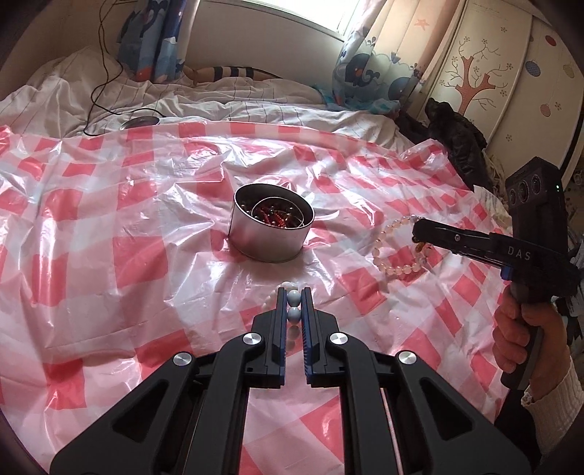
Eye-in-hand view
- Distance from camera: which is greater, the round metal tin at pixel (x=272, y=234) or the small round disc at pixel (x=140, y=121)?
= small round disc
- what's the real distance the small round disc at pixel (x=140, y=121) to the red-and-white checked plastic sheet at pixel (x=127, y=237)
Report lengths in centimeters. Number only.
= 38.9
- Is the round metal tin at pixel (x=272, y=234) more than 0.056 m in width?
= yes
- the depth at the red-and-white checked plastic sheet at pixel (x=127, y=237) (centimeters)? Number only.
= 18.1
